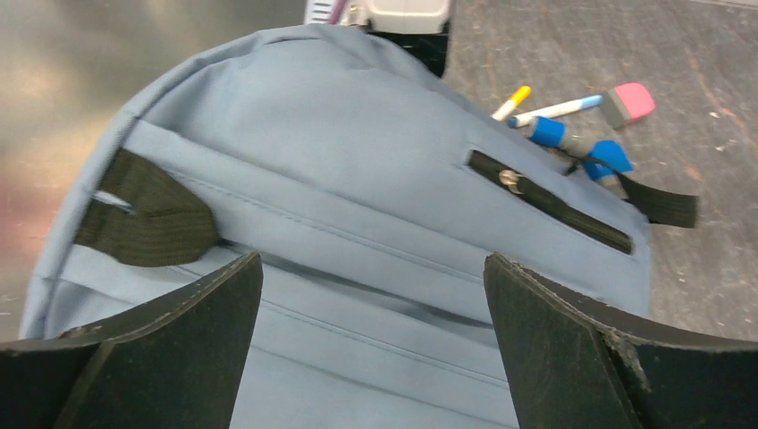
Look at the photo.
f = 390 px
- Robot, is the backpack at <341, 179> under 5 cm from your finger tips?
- No
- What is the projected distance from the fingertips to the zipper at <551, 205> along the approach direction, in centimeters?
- Around 9.2 cm to go.
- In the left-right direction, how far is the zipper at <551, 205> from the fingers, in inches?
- Approximately 4.8 in right.
